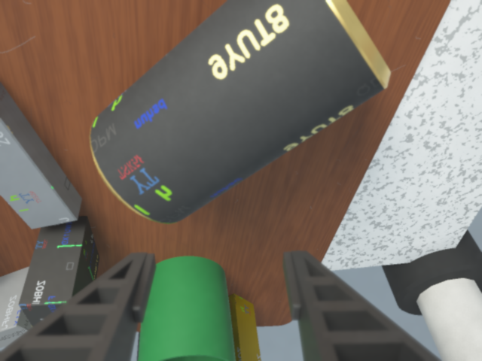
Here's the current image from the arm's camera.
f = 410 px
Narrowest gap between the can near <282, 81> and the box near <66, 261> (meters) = 0.082
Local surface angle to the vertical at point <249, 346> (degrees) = 0
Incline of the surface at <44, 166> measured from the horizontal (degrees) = 90
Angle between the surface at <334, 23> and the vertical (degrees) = 60
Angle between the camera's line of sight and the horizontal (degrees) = 44
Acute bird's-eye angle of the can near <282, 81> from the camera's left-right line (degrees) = 39
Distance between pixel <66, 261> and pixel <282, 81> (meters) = 0.183
